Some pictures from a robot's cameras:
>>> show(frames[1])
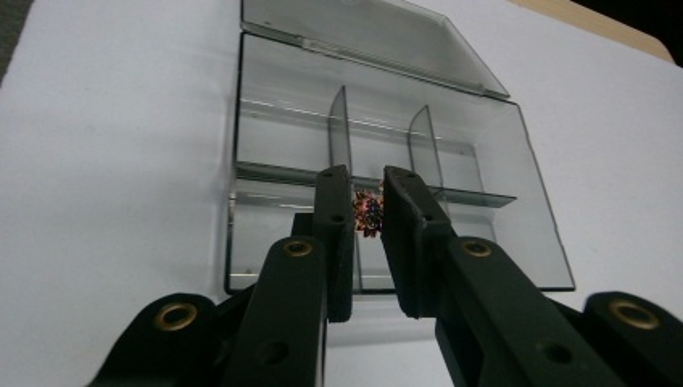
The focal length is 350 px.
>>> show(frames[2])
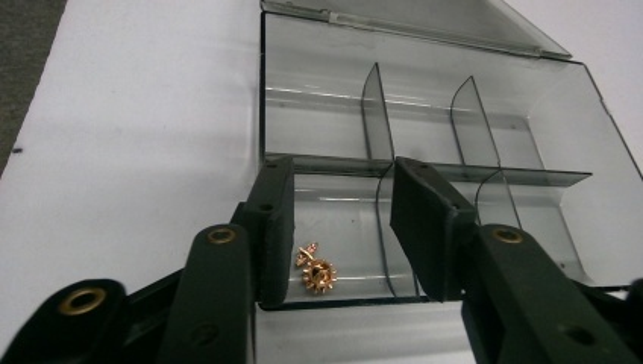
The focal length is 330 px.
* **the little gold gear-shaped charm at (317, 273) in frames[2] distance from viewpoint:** 5.7 inches
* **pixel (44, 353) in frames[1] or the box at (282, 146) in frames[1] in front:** pixel (44, 353) in frames[1]
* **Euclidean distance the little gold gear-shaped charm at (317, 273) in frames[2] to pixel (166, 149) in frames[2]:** 3.6 inches
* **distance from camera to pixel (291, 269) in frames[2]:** 5.8 inches
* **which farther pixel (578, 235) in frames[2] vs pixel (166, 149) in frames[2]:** pixel (578, 235) in frames[2]
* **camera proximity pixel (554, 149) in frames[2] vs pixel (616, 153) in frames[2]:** pixel (616, 153) in frames[2]
